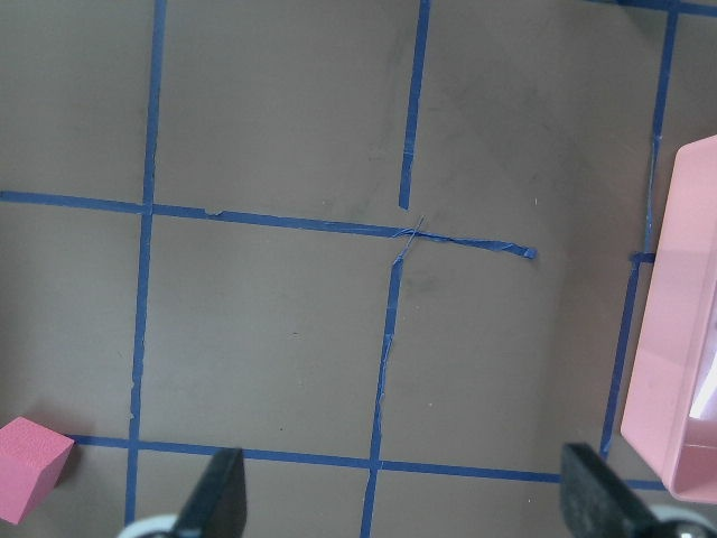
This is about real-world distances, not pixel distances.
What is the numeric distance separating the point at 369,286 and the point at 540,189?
19.0 cm

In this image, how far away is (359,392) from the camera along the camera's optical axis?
0.52 metres

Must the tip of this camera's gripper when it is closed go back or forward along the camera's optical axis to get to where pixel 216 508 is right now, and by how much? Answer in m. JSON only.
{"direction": "back", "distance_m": 0.043}

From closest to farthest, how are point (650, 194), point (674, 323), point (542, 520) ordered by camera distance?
point (674, 323), point (650, 194), point (542, 520)

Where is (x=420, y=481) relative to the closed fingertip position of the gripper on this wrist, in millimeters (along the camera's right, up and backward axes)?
(50, -159, -374)

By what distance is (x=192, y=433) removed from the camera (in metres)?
0.52

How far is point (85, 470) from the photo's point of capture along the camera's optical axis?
1.717 ft

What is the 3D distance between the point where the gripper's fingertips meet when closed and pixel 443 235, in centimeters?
36.2

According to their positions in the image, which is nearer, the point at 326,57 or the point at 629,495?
the point at 629,495

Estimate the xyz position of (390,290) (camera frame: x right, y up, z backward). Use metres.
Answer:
(0.030, -0.020, -0.510)

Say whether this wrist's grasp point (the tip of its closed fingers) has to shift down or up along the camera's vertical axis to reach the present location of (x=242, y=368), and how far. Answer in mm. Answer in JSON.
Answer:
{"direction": "down", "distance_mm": 39}

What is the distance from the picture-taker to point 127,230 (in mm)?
495

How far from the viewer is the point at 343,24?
1.566 feet

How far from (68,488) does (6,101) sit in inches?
15.02

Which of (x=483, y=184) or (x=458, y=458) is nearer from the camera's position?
(x=483, y=184)

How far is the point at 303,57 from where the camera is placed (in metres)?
0.48

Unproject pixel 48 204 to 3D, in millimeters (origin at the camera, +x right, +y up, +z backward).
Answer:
(-294, 63, -490)

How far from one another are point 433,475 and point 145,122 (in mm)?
447

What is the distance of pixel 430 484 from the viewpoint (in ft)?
1.76

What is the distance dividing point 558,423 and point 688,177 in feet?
0.87

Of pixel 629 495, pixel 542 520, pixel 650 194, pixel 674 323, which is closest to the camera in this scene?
pixel 629 495

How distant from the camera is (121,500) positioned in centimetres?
52.8

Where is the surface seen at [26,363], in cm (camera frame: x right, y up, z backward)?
(-32.7, -9.1, -50.8)

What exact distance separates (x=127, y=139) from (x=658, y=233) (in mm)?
518

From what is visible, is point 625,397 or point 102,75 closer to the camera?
point 102,75

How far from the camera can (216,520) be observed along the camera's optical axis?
0.12 metres

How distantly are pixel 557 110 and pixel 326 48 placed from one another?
22.4cm
